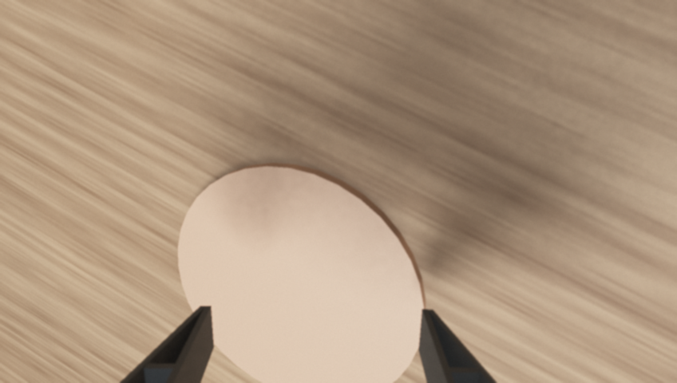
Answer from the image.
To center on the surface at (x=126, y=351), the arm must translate left.
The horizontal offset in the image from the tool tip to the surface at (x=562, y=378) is 7 centimeters to the right.
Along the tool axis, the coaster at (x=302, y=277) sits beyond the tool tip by 3 centimeters.
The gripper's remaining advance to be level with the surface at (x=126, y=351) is 7 centimeters.
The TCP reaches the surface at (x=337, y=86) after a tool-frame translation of 1 centimeter to the right, 6 centimeters up and 3 centimeters forward.
